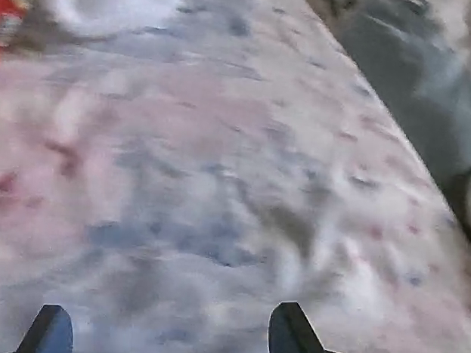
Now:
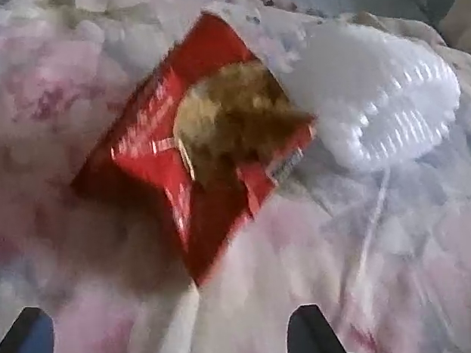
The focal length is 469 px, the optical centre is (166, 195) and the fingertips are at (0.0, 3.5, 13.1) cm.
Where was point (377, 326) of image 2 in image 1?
[75, 140]
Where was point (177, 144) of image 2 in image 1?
out of view
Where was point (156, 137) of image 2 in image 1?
out of view
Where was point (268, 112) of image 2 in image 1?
out of view
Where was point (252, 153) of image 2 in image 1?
out of view
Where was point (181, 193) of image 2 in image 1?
out of view
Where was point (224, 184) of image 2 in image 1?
out of view
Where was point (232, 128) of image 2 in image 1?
out of view
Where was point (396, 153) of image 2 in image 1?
[119, 21]
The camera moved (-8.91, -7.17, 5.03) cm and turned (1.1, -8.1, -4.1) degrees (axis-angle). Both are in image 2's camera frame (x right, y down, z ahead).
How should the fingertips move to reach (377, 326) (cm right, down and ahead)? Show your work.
Same point in image 1: (75, 140)
Lens distortion: too large to triangulate
Estimated depth: about 15.8 cm
Right of the camera: about 7.9 cm
Down from the camera: about 4.9 cm
Offset = (right, down, depth) - fingertips = (7.9, 4.9, 15.8) - (0.0, 3.5, 13.1) = (7.9, 1.4, 2.7) cm
Is that point where the fingertips would close? no
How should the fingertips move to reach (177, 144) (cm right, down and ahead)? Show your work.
Same point in image 1: out of view, so can't triangulate
Estimated depth: about 15.4 cm
Right of the camera = (x - centre x) * depth / focal length = (177 - 166) * 15.4 / 469 = 0.4 cm
Down from the camera = (y - centre y) * depth / focal length = (144 - 195) * 15.4 / 469 = -1.7 cm
Offset = (right, down, depth) - fingertips = (0.4, -1.7, 15.4) - (0.0, 3.5, 13.1) = (0.4, -5.2, 2.3) cm
Is that point where the fingertips would close? no
